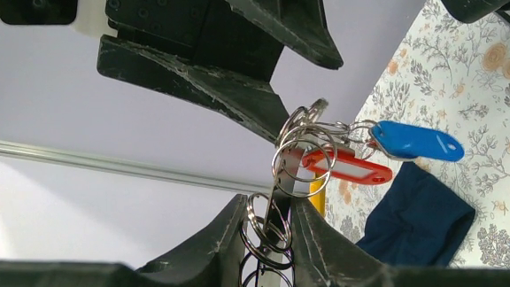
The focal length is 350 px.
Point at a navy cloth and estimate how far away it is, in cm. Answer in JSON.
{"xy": [418, 227], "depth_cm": 52.2}
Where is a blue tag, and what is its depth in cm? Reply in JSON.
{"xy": [406, 142], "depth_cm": 16.4}
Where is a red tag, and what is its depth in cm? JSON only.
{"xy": [353, 169], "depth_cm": 15.4}
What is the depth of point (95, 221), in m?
0.854
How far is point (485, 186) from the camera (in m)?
0.458
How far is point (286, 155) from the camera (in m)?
0.129
